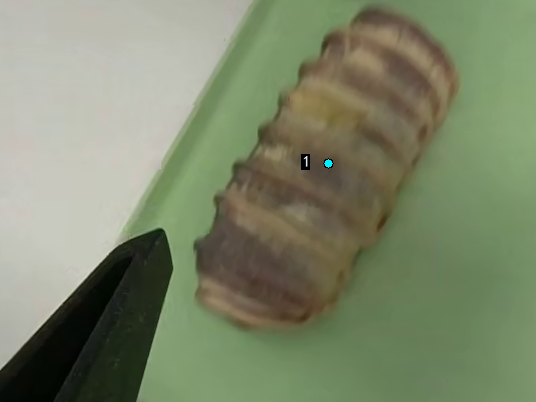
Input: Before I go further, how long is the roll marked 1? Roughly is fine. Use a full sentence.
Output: Along its longest axis, the roll marked 1 measures 15 cm.
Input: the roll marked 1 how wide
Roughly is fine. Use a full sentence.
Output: The width of the roll marked 1 is 7 cm.
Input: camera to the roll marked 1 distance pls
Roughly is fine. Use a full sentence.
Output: Looking through the camera, the roll marked 1 is about 26 cm away.
